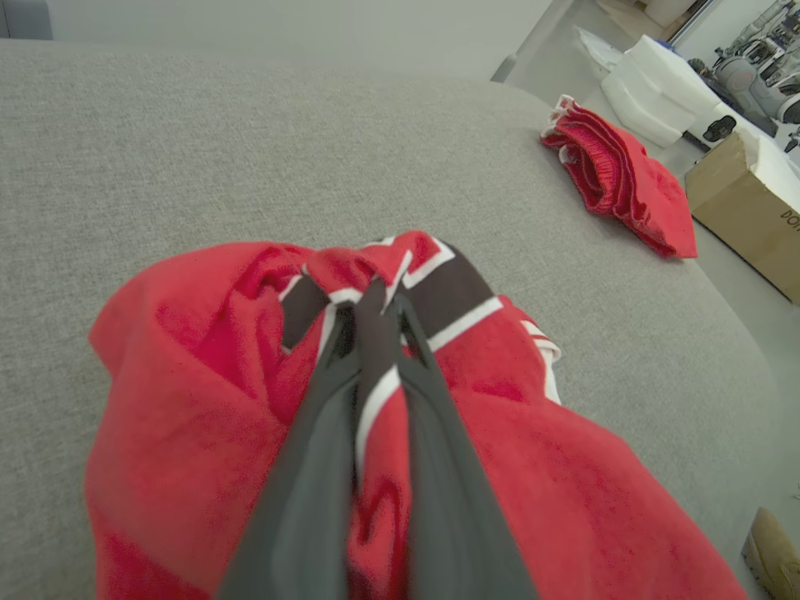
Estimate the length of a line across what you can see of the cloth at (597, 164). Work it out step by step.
Physical size ~ 18.5 cm
Edge pixels: (543, 130), (692, 223)
Apparent size = sqrt((692 - 543)**2 + (223 - 130)**2) = 176 px
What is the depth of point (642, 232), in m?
0.389
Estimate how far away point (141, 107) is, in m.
0.221
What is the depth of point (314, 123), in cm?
27.5
